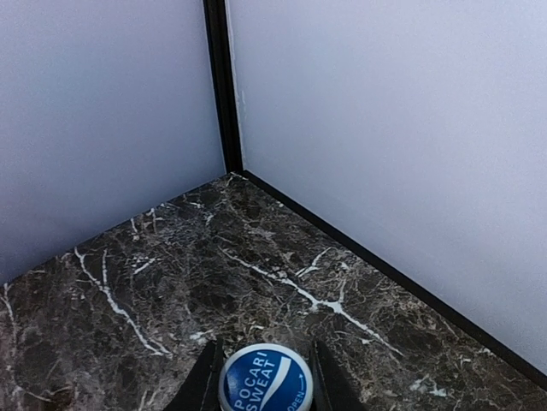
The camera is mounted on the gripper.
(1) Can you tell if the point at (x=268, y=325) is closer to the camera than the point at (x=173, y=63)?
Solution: Yep.
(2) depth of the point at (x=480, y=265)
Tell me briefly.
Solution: Around 10.7 inches.
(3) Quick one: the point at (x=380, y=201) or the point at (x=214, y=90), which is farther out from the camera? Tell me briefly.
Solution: The point at (x=214, y=90) is further away.
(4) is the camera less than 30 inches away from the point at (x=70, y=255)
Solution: Yep.
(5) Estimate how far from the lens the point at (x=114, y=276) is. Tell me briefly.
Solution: It's roughly 15.2 inches from the lens.
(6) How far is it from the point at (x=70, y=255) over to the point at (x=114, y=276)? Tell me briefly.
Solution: About 4.8 inches, straight-line.
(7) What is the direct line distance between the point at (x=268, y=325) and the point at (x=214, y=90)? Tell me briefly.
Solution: It's about 17.5 inches.
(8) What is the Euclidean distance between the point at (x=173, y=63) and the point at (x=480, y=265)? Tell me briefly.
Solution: I'd say 22.1 inches.
